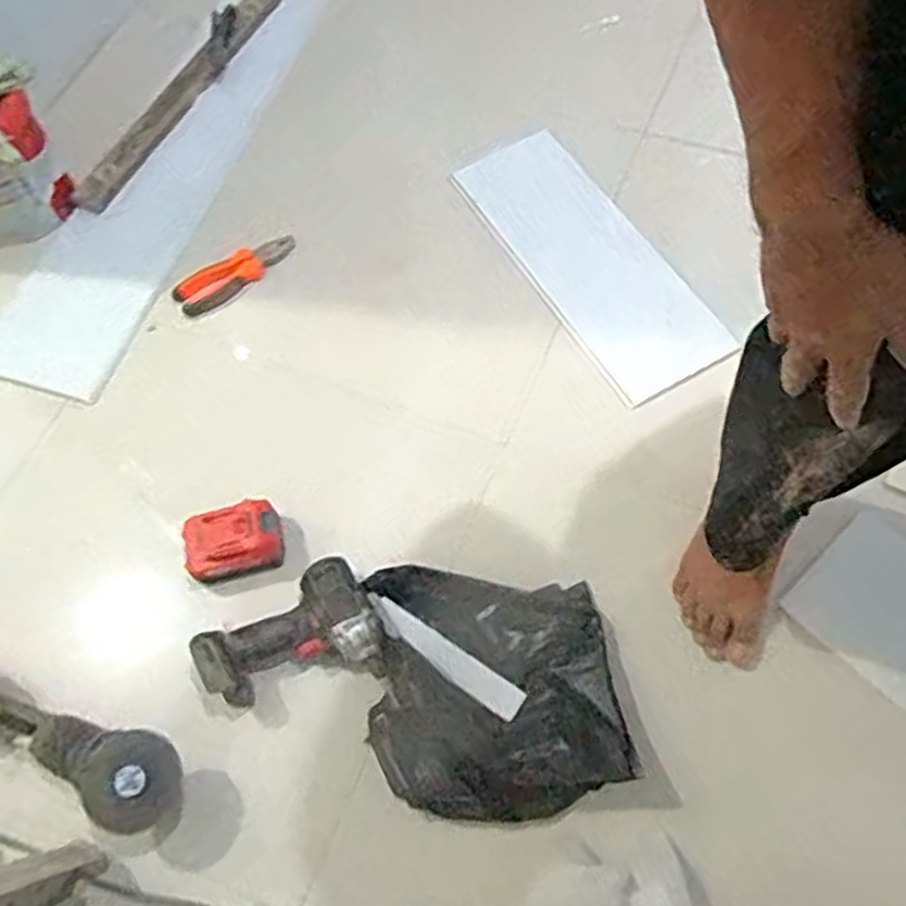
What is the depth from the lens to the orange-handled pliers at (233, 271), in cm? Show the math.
Edges: (179, 304), (295, 238)
True size across the view ≈ 20.2 cm
Apparent size = √((295 − 179)² + (304 − 238)²) = 133 px
Focal length ≈ 840 px
Distance from the camera = focal length × true size ÷ apparent size = 840 × 20.2 ÷ 133 = 127.6 cm
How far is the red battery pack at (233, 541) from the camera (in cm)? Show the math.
Edges: (184, 553), (282, 527)
True size across the view ≈ 12.6 cm
Apparent size = √((282 − 184)² + (553 − 527)²) = 101 px
Distance from the camera = focal length × true size ÷ apparent size = 840 × 12.6 ÷ 101 = 104.8 cm
